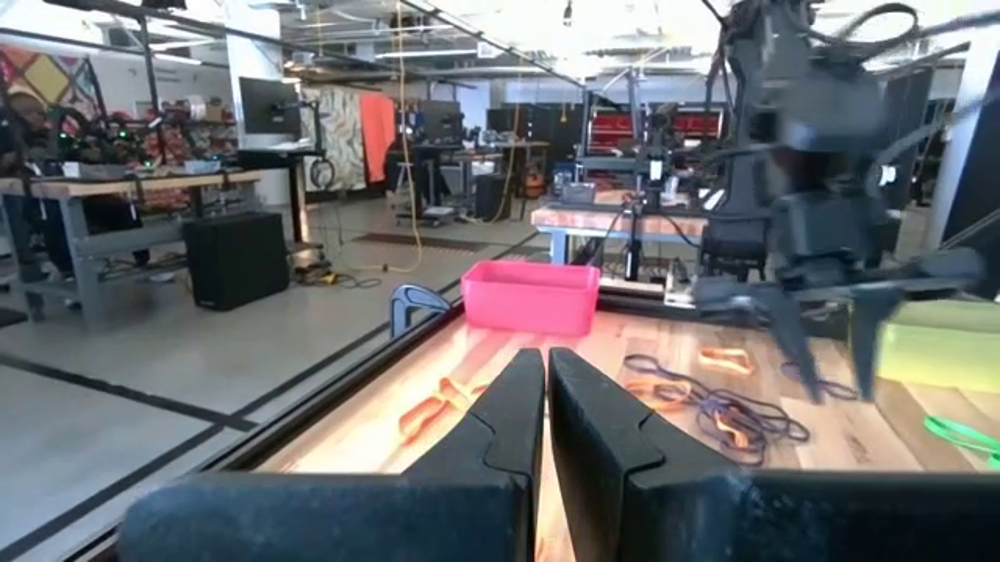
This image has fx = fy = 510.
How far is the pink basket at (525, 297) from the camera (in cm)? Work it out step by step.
Real size ≈ 17.5 cm
Edges: (463, 293), (596, 302)
Apparent size = √((596 − 463)² + (302 − 293)²) = 133 px
Distance = focal length × real size ÷ apparent size = 510 × 17.5 ÷ 133 = 67.1 cm
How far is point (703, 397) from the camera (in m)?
0.516
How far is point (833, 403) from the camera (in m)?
0.505
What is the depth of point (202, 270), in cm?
328.7
